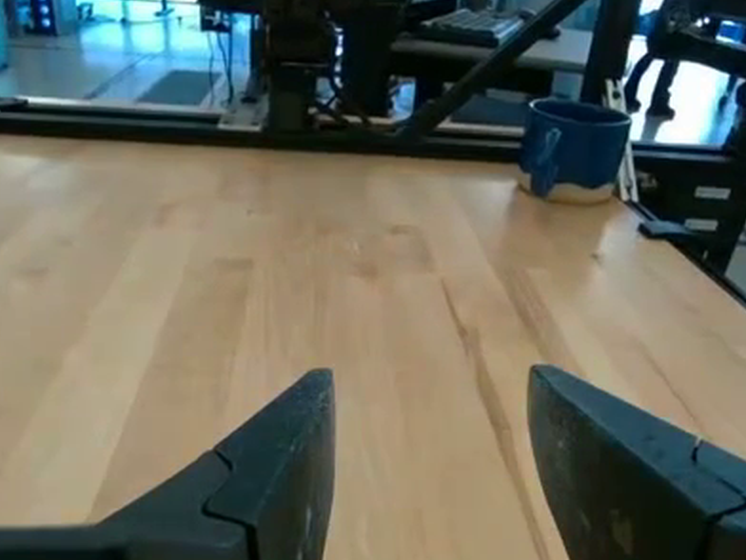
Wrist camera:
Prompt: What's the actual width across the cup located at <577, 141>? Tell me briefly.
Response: The span of the cup located at <577, 141> from edge to edge is 9.9 cm.

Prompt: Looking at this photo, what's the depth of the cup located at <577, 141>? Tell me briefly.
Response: The cup located at <577, 141> lies at roughly 59.9 cm from the camera.

